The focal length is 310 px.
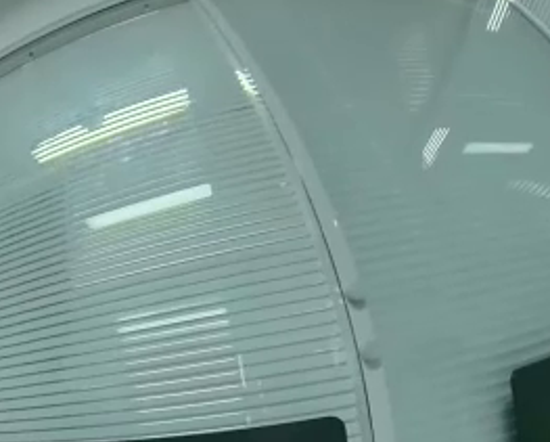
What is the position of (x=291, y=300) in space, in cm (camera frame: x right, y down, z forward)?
(3.1, 12.4, 53.0)

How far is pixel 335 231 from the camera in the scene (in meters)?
0.594

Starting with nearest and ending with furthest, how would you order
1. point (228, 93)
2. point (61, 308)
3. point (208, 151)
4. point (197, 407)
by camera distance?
point (197, 407) → point (61, 308) → point (208, 151) → point (228, 93)

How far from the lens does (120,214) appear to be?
0.594 metres

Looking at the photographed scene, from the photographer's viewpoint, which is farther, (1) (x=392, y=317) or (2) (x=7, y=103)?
(2) (x=7, y=103)

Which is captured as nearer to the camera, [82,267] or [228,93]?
[82,267]

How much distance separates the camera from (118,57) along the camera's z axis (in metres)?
0.892

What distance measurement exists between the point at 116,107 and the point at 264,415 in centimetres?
77.4

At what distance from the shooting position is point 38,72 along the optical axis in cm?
89.4

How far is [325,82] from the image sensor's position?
808 millimetres

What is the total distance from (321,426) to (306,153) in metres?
0.482

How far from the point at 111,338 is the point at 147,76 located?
0.699m

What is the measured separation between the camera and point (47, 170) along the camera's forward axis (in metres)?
0.655

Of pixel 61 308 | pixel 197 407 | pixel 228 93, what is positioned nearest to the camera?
pixel 197 407

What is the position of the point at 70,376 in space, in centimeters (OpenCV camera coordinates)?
(-33.6, 25.4, 41.5)

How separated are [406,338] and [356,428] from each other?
16.1cm

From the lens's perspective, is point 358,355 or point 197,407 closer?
point 197,407

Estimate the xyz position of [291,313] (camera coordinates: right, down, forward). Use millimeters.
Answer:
(32, 142, 520)

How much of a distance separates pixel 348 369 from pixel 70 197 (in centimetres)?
63.7

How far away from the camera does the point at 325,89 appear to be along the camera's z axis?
2.609ft

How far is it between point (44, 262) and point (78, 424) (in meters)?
0.342

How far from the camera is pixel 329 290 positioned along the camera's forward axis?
21.49 inches

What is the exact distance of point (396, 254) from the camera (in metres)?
0.589
